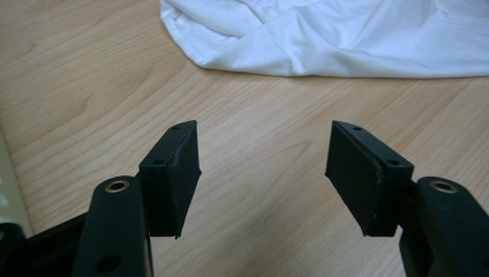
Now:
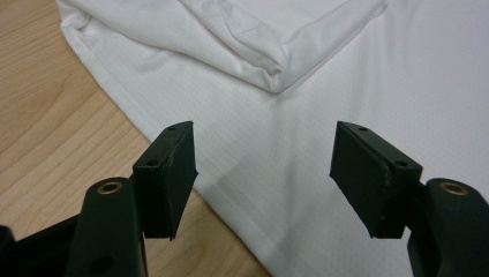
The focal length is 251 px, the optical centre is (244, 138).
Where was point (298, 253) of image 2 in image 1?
[319, 198]
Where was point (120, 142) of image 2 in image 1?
[190, 113]
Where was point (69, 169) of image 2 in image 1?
[153, 127]
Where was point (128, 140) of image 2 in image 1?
[196, 112]
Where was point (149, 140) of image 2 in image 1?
[211, 113]
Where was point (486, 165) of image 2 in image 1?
[476, 154]
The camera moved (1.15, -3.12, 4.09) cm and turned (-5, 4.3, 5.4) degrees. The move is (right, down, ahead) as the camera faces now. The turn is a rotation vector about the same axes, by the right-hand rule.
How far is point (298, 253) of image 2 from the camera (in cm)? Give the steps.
Match in image 1: (319, 198)
Lens distortion: small
With the camera's turn undone = (319, 198) rotated by (5, -4.3, -5.4) degrees = (302, 168)
Disparity in y = 168 - 253 = -85 px
Pixels from centre = 168 - 138 = 30 px
Depth = (focal length * move down - pixels from centre * move ahead) / disparity = (251 * (-3.12) - 30 * 4.09) / (-85) = (-783.12 - 122.7) / (-85) = -905.82 / (-85) = 10.7 cm
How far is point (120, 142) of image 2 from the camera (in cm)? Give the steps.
Match in image 1: (190, 113)
Lens distortion: small
With the camera's turn undone = (190, 113) rotated by (5, -4.3, -5.4) degrees = (166, 96)
Disparity in x = 166 - 120 = 46 px
Pixels from centre = 166 - 244 = -78 px
Depth = (focal length * move right - pixels from centre * move ahead) / disparity = (251 * 1.15 - (-78) * 4.09) / 46 = (288.65 - (-319.02)) / 46 = 607.67 / 46 = 13.2 cm
